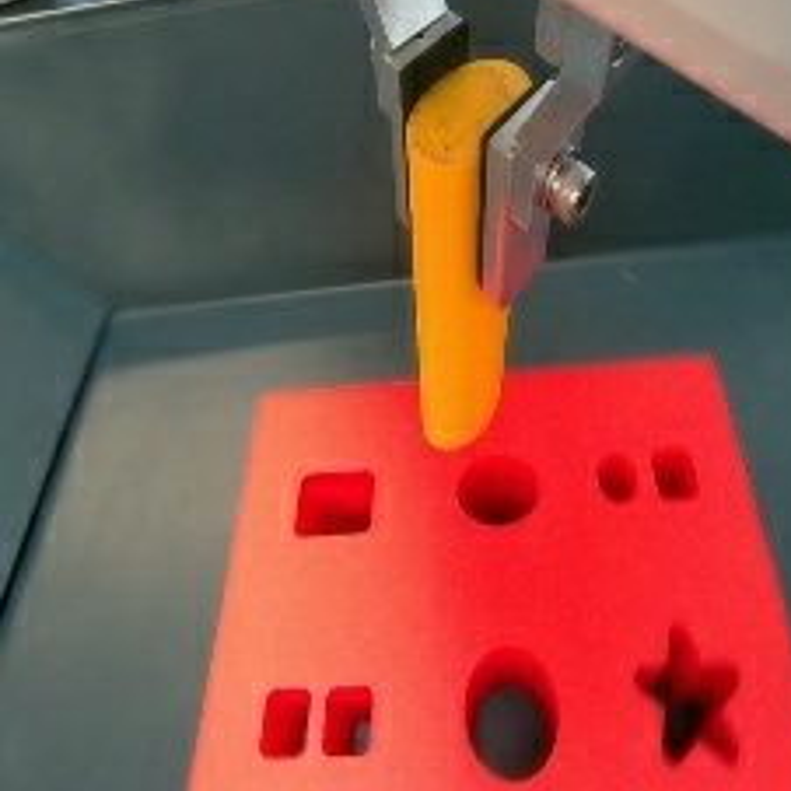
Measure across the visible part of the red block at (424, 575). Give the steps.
Real size ≈ 22.9 cm
Endpoints: (229, 575), (775, 575)
Apparent size = 775 - 229 = 546 px
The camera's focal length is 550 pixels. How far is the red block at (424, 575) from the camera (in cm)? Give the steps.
Depth = focal length · real size / apparent size = 550 · 22.9 / 546 = 23.1 cm
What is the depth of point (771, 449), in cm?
29.5
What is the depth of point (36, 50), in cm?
30.9
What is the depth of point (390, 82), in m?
0.127
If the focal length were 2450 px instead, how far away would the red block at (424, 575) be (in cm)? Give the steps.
Depth = focal length · real size / apparent size = 2450 · 22.9 / 546 = 102.8 cm
